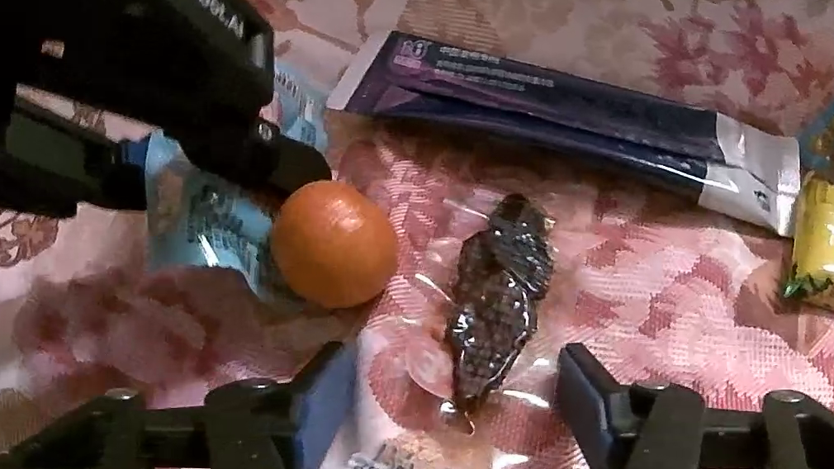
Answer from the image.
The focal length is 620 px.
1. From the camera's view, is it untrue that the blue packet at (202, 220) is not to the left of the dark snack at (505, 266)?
yes
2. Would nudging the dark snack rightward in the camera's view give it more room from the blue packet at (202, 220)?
yes
